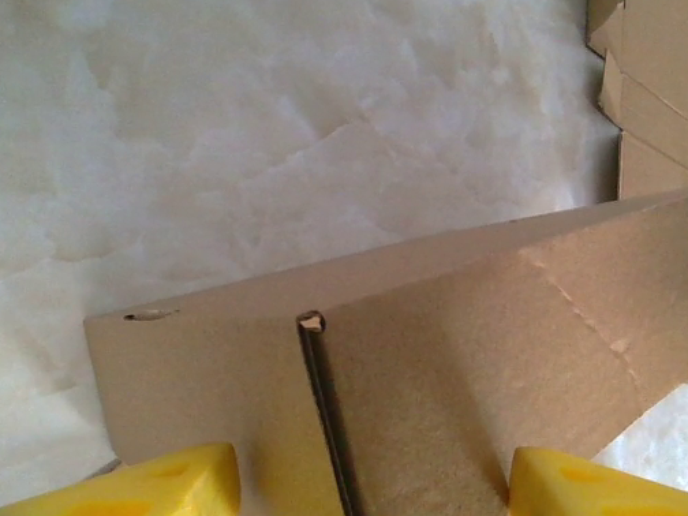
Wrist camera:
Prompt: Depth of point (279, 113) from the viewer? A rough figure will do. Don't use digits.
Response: twenty-four centimetres

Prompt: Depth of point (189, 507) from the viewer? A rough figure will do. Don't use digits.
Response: seven centimetres

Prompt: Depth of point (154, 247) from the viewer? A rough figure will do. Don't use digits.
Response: twenty-one centimetres

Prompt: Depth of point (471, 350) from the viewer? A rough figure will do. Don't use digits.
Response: nine centimetres

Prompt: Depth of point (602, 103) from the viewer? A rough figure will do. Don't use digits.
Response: thirty-nine centimetres

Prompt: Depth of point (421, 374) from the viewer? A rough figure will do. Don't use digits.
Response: eight centimetres

